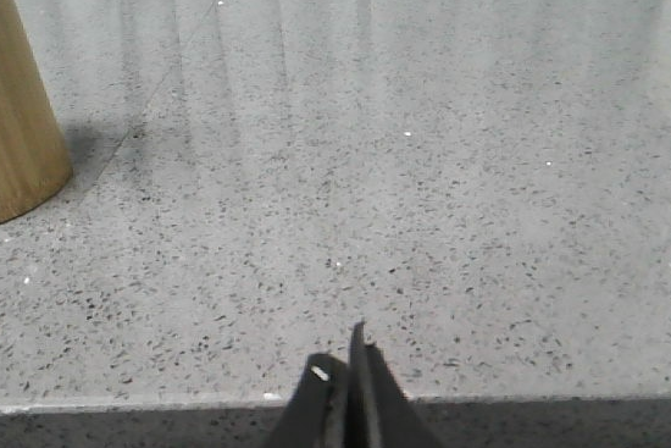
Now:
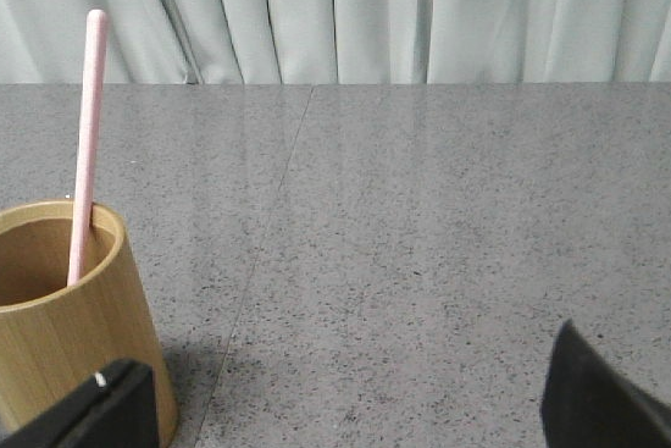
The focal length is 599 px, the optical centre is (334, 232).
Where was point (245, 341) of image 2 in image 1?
[157, 116]
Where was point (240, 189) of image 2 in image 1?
[160, 21]
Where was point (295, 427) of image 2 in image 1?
[212, 169]
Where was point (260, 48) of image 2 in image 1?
out of view
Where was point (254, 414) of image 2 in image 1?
[163, 163]
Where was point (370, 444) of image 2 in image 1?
[299, 174]
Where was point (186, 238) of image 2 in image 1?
[94, 55]
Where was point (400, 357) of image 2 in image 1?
[336, 114]
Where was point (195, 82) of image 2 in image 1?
out of view
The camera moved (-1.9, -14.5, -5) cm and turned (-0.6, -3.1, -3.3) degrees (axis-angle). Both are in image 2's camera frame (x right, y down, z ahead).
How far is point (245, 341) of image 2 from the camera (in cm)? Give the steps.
Match in image 1: (157, 116)
Lens distortion: small
Corrected for the turn = (157, 116) rotated by (0.6, 3.1, 3.3) degrees = (198, 102)
Disparity in y = 102 − 341 = -239 px
Pixels from centre = 102 − 232 = -130 px
Depth = (focal length × move down − pixels from centre × move ahead) ÷ disparity = (599 × (-14.5) − (-130) × (-5)) ÷ (-239) = (-8685.5 − 650) ÷ (-239) = -9335.5 ÷ (-239) = 39.1 cm
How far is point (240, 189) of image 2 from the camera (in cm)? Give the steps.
Match in image 1: (160, 21)
Lens distortion: small
Corrected for the turn = (160, 21) rotated by (0.6, 3.1, 3.3) degrees = (206, 8)
Disparity in y = 8 − 189 = -181 px
Pixels from centre = 8 − 232 = -224 px
Depth = (focal length × move down − pixels from centre × move ahead) ÷ disparity = (599 × (-14.5) − (-224) × (-5)) ÷ (-181) = (-8685.5 − 1120) ÷ (-181) = -9805.5 ÷ (-181) = 54.2 cm
